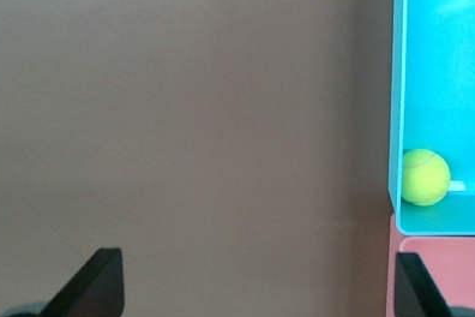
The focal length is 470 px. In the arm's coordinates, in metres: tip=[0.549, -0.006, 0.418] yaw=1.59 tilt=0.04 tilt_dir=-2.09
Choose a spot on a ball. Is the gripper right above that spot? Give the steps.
Ball: at (425, 169)
Spot straight below the gripper: (293, 108)
Error right in the image ≈ 0.154 m
Error up in the image ≈ -0.066 m
Image right, in the arm's axes = (cos(yaw), sin(yaw)) = (cos(1.59), sin(1.59)) = (-0.019, 1.000)
Image up, in the arm's axes = (-sin(yaw), cos(yaw)) = (-1.000, -0.019)
Move = error right × image right + error up × image up = 0.154 × (-0.019, 1.000) + (-0.066) × (-1.000, -0.019) = (0.063, 0.155) m
Target = tip + move = (0.549, -0.006) + (0.063, 0.155) = (0.612, 0.149) m
Length of the move = √(0.063² + 0.155²) = 0.167 m
Lined up (within 0.02 m)? 0.167 ≥ 0.02, so no
